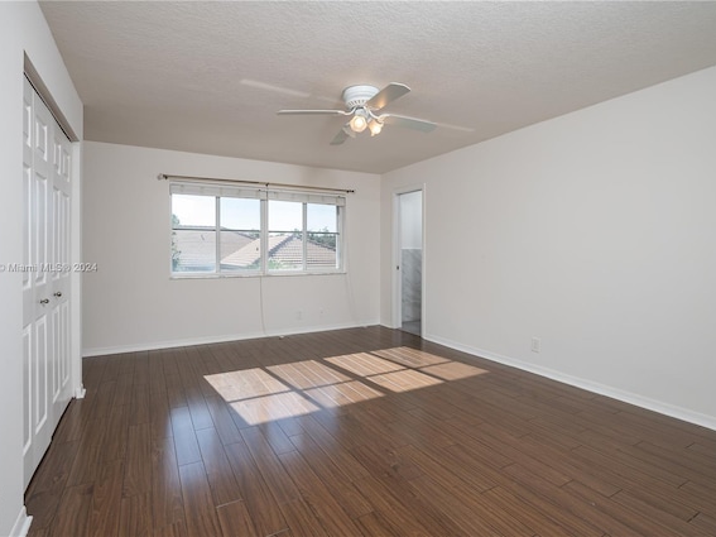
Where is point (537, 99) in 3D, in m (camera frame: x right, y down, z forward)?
(1.48, -1.40, 3.12)

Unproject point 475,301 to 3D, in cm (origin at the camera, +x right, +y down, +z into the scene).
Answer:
(139, 39, 445)

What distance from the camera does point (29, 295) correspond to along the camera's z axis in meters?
1.83

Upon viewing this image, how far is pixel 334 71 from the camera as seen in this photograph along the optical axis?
2553mm

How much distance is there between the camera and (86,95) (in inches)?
113

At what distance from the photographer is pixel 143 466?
2.01 m

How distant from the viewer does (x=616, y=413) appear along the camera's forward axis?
2.89 metres

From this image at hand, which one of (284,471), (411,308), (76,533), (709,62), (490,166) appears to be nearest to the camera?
(76,533)

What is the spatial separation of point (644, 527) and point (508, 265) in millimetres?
2659

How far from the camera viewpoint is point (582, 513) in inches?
69.7

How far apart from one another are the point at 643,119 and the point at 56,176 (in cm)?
433

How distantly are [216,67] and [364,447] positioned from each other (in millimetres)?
2709

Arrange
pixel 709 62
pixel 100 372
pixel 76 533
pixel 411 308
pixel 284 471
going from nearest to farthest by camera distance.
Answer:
pixel 76 533 < pixel 284 471 < pixel 709 62 < pixel 100 372 < pixel 411 308

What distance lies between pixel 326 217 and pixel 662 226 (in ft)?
13.2

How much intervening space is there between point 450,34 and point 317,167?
3.52 meters

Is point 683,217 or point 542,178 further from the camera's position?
point 542,178

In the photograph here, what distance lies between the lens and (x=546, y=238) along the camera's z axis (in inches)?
145

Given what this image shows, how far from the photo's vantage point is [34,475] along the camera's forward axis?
189 centimetres

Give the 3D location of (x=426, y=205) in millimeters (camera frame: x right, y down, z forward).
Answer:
(932, -873, 5121)

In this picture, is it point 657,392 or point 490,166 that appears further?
point 490,166

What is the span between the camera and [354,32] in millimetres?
2126

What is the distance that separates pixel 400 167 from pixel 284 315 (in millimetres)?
2811

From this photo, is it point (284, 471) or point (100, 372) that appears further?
point (100, 372)
